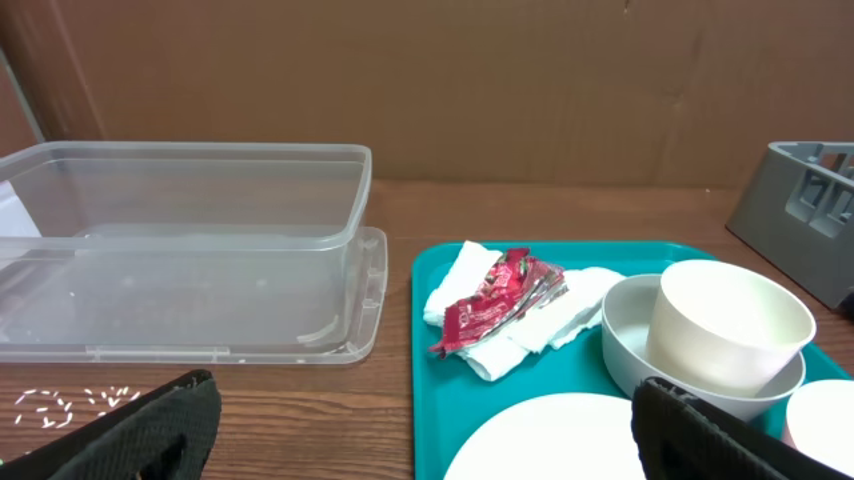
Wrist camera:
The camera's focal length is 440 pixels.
To move the grey bowl located at (x=630, y=299) farther from the frame's centre, would a right or left pan of the camera help? left
If this photo were printed mirror-reversed across a two-page spread, which page would the white cup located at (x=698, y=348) be on, left or right? left
Turning the photo upside down by spinning it 180 degrees, on which side would the white cup appear, right or left? left
Which way does the grey bowl located at (x=630, y=299) travel if it's shoved outward, away from the photo's middle, left or right? right
